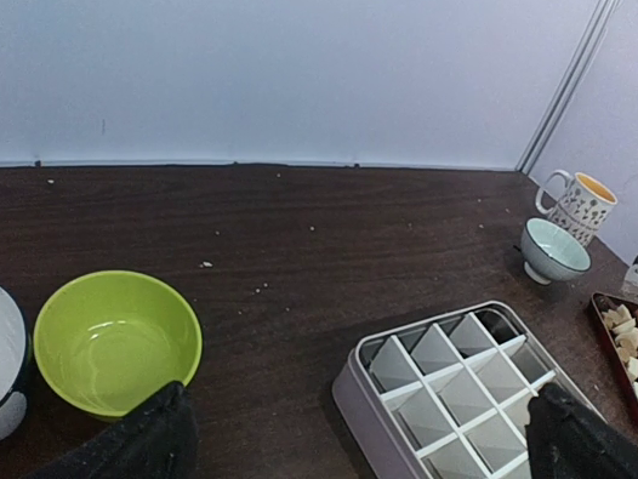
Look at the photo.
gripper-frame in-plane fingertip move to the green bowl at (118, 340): left: 180 millimeters / down: 113 millimeters
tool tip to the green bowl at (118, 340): 246 millimeters
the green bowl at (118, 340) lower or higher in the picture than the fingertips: higher
